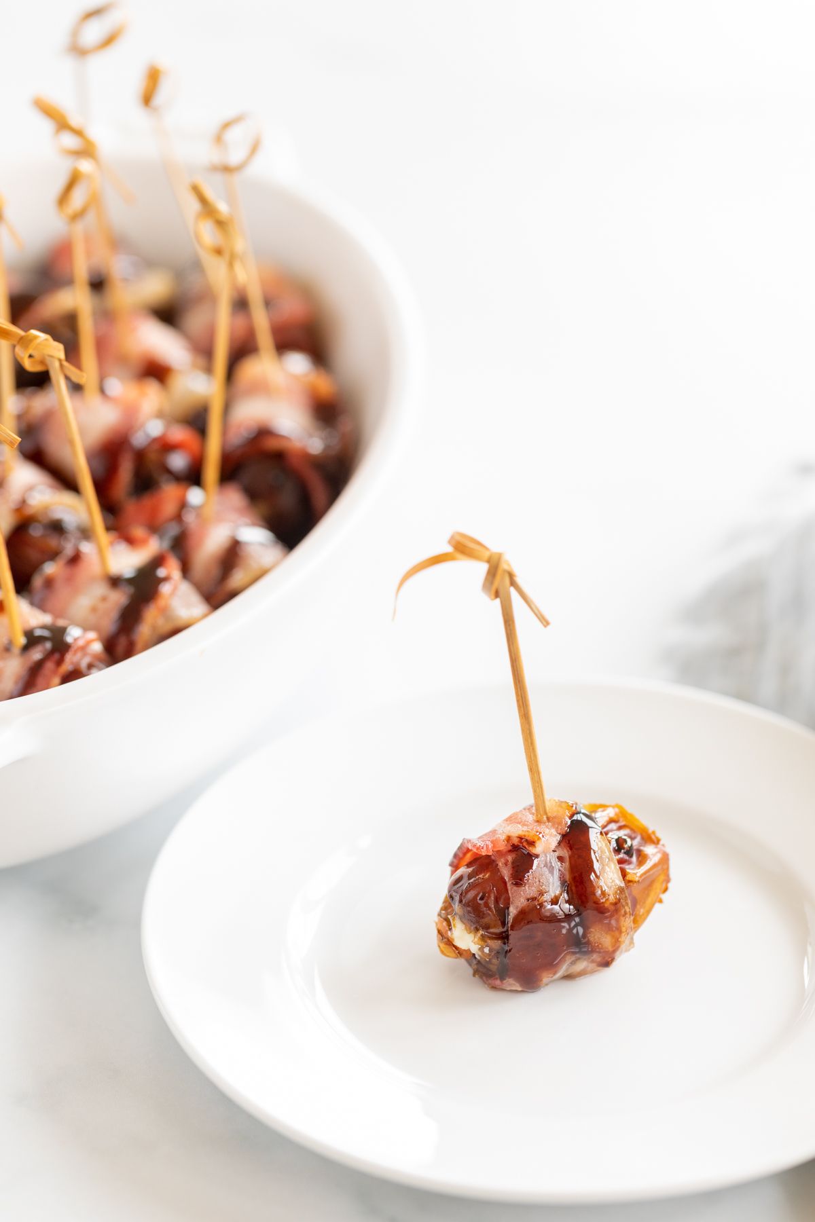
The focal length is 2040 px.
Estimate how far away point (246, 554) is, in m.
0.462
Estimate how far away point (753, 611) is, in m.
0.478
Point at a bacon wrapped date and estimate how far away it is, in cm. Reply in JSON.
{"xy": [551, 893], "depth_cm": 36.9}
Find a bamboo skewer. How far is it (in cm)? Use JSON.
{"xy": [232, 269], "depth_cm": 46.5}
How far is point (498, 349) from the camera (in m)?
0.625
